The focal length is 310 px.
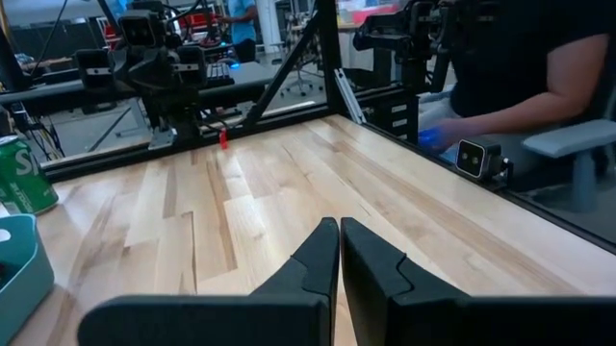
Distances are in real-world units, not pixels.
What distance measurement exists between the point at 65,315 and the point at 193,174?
0.278m

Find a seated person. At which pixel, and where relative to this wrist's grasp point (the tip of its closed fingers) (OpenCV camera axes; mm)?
(539, 58), offset (455, -259, 517)

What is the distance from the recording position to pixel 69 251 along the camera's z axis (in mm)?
381

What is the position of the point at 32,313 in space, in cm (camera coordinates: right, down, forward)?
(-27.0, 13.4, 30.0)

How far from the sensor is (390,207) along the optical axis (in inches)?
14.75

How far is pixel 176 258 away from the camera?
1.133 ft

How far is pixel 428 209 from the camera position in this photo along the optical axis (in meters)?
0.363

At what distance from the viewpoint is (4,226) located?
0.334 m

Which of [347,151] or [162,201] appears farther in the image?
[347,151]

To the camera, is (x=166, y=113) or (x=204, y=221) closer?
(x=204, y=221)

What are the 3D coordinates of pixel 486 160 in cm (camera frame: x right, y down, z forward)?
(23.2, -2.0, 41.0)

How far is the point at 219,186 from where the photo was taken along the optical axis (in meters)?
0.481

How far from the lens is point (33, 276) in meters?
0.304

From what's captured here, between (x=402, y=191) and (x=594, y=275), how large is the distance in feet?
0.644

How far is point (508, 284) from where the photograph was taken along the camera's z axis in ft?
0.848

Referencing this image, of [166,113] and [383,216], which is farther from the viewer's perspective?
[166,113]

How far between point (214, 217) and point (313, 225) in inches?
5.35

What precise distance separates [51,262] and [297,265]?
434 mm
